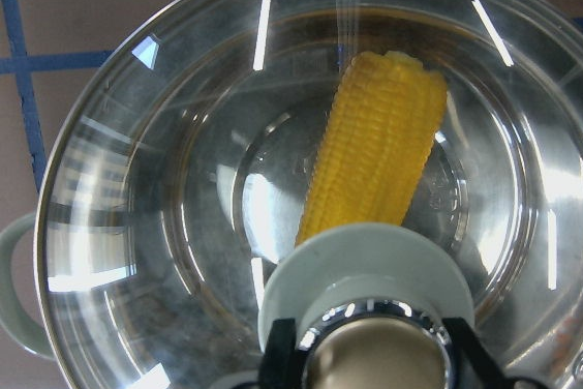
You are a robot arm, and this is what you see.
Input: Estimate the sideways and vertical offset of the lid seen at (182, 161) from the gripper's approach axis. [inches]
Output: Left 3.4 in; up 2.1 in.
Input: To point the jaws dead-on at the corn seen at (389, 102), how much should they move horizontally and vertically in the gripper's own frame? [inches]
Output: Right 0.5 in; up 3.2 in.
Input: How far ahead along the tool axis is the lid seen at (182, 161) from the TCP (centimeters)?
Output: 8.1 cm.
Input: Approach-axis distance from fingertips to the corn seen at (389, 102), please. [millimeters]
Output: 55 mm.
